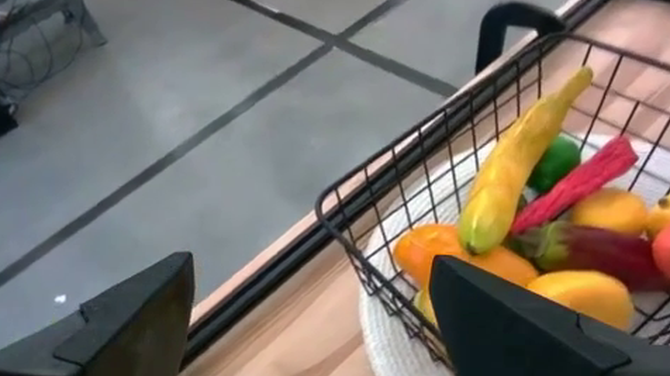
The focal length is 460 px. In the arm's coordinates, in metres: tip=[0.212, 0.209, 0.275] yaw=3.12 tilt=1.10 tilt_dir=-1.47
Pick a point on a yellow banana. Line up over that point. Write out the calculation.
Yellow banana: at (517, 166)
Going straight down, the gripper lands: below the picture
Error right in the picture ≈ 0.139 m
Error up in the picture ≈ 0.210 m
Picture right, in the arm's axes = (cos(yaw), sin(yaw)) = (cos(3.12), sin(3.12)) = (-1.000, 0.022)
Picture up, in the arm's axes = (-sin(yaw), cos(yaw)) = (-0.022, -1.000)
Move = error right · picture right + error up · picture up = 0.139 · (-1.000, 0.022) + 0.210 · (-0.022, -1.000) = (-0.144, -0.207) m
Goal = tip + move = (0.212, 0.209) + (-0.144, -0.207) = (0.068, 0.002) m
Length of the move = √((-0.144)² + (-0.207)²) = 0.252 m
Already lined up (within 0.02 m)? 0.252 ≥ 0.02, so no
